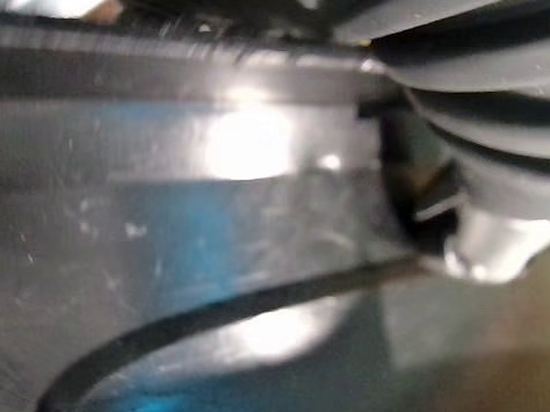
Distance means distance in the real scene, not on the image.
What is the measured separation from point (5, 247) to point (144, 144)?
0.05 m

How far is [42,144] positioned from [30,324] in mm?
56

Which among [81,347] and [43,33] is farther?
[81,347]

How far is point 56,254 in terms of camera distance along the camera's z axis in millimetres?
111

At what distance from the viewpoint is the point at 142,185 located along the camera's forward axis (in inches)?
5.06

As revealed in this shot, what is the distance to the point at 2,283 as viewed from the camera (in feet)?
0.32

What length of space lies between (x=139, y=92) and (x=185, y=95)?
0.01 metres

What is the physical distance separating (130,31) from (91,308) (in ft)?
0.30

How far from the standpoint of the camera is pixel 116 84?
0.10m

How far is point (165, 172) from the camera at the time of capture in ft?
0.43

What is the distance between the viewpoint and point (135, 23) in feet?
0.30

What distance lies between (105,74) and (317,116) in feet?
0.23

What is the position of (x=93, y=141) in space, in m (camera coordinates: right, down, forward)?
(-0.053, -0.019, 0.101)

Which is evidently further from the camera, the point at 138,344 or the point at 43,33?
the point at 138,344

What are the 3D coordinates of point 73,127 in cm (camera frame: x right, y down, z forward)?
(-5.7, -2.2, 9.9)

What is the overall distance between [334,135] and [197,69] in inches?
2.21

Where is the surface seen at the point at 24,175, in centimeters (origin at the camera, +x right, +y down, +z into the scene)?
(-7.0, -0.8, 9.7)

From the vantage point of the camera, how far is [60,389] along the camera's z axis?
3.96 inches

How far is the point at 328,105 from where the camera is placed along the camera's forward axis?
12.6 centimetres

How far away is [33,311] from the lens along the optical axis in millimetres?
108
